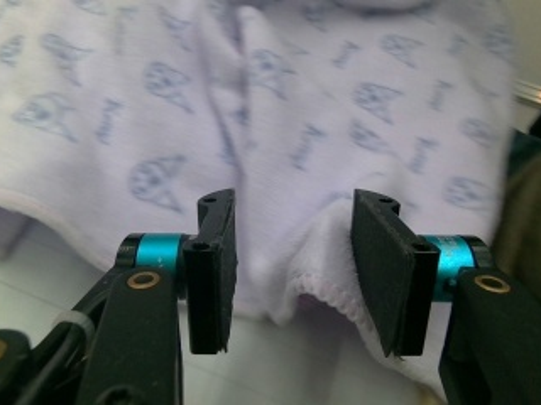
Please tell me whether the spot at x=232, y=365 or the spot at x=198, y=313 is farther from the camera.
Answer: Farther: the spot at x=232, y=365
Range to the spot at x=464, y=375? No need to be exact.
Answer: Depth: 7cm.
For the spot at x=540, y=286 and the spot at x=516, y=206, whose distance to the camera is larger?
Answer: I'd go with the spot at x=516, y=206.
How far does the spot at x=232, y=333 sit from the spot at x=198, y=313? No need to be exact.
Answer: Around 7cm, point to point.
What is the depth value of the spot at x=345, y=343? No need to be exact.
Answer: About 14cm.
